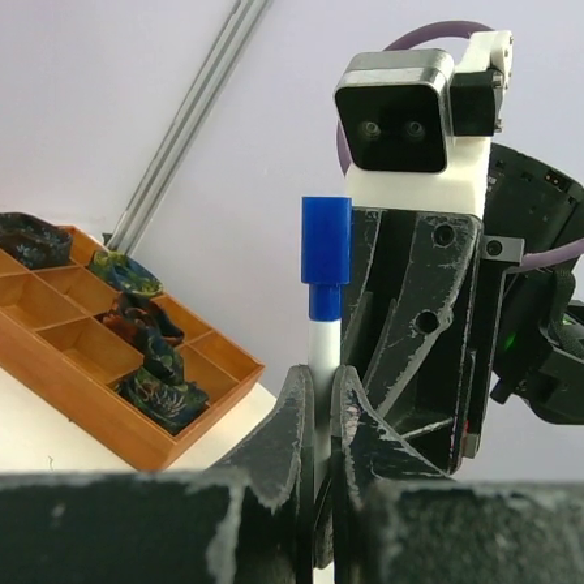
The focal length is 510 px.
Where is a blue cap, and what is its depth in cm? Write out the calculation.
Location: (327, 215)
Endpoints: (324, 320), (327, 197)
Size in pixels = √((327 − 324)² + (320 − 197)²) = 123 px
Actual size ≈ 3.2 cm
Distance from the camera = focal length × actual size ÷ size in pixels = 510 × 3.2 ÷ 123 = 13.3 cm
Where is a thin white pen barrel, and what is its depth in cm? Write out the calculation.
Location: (323, 333)
Endpoints: (324, 322), (324, 476)
Size in pixels = 476 − 322 = 154 px
Actual size ≈ 4.4 cm
Distance from the camera = focal length × actual size ÷ size in pixels = 510 × 4.4 ÷ 154 = 14.6 cm
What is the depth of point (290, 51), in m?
0.801
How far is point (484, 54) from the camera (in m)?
0.187
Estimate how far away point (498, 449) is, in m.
0.731
